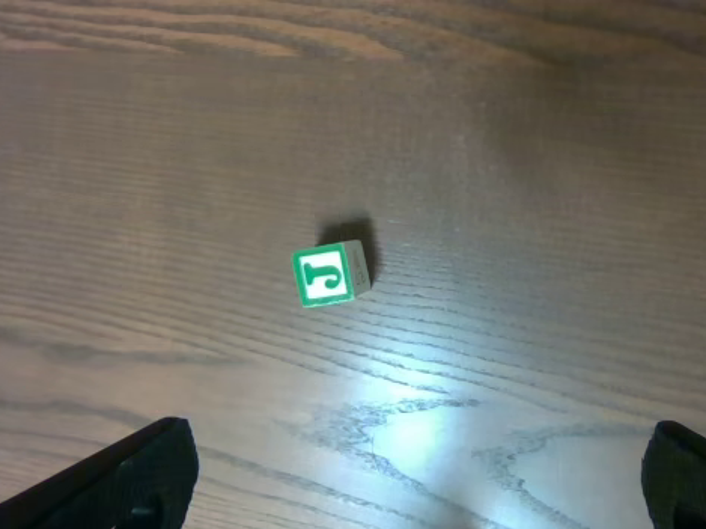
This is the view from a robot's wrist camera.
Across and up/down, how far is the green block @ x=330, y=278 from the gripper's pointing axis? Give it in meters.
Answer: Shift 0.042 meters left and 0.039 meters down.
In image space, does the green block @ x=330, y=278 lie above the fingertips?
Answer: Yes.
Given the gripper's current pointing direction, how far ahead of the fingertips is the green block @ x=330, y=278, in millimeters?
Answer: Roughly 150 millimeters.
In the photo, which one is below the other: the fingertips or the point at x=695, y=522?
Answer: In the photo, the point at x=695, y=522 is below the fingertips.
